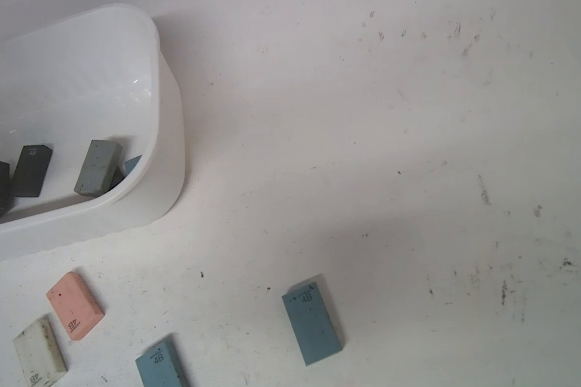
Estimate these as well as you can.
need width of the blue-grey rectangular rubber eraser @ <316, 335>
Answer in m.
0.024 m
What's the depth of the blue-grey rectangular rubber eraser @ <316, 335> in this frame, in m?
0.213 m
